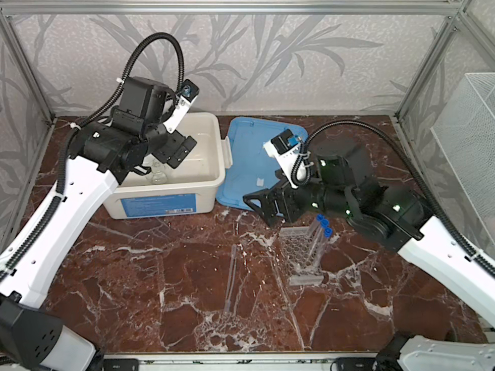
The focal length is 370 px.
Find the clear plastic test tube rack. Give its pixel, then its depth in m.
(305, 263), 0.894 m
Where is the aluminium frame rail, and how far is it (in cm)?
(7, 7), 95.5 cm
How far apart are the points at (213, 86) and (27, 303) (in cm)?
90.1
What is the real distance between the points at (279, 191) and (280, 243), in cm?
38.3
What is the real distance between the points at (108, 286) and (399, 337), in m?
0.619
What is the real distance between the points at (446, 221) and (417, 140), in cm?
83.3
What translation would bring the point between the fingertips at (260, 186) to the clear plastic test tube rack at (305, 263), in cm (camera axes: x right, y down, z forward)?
13.3, 20.5, 18.1
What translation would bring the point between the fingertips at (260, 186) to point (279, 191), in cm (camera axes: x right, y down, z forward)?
1.8, -0.3, -10.5
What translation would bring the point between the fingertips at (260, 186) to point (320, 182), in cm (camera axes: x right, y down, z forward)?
8.1, -1.9, -11.5
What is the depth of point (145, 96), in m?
0.536
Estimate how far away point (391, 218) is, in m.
0.480
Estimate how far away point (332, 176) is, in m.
0.537
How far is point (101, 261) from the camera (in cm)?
92.0
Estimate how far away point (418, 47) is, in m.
1.096
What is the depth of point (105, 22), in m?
1.021
